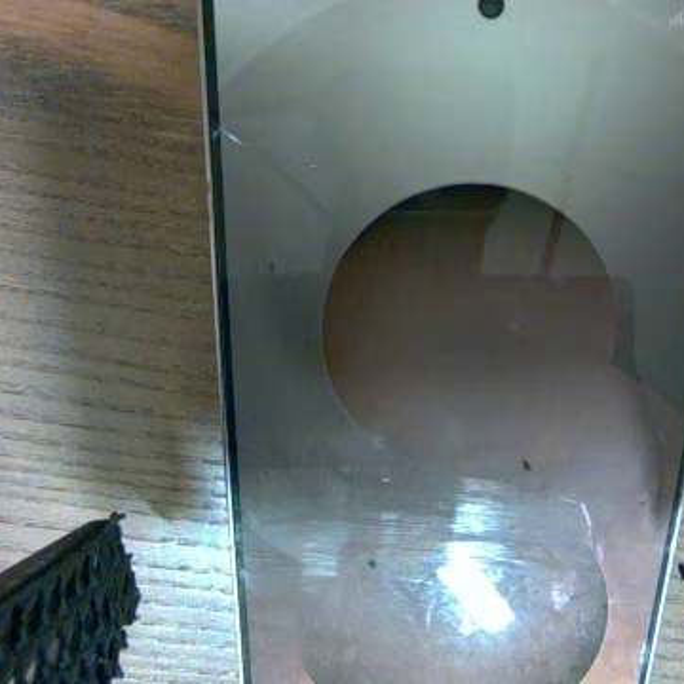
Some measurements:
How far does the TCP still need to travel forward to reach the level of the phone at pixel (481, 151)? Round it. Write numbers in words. two centimetres
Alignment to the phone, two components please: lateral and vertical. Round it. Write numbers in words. one centimetre right, six centimetres up
